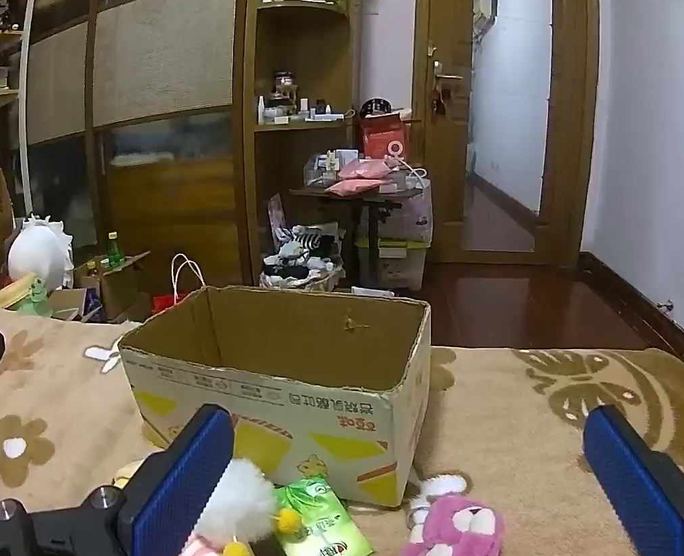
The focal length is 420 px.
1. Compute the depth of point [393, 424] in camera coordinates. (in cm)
Somewhere near 24.8cm.
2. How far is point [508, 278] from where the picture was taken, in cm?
It's 189.5cm away.
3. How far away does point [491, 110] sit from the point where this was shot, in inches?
Somewhere near 70.6in.
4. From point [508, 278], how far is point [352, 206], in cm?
I get 85.5cm.
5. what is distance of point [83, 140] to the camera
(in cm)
Its depth is about 145.1cm.
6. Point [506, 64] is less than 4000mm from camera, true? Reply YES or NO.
YES
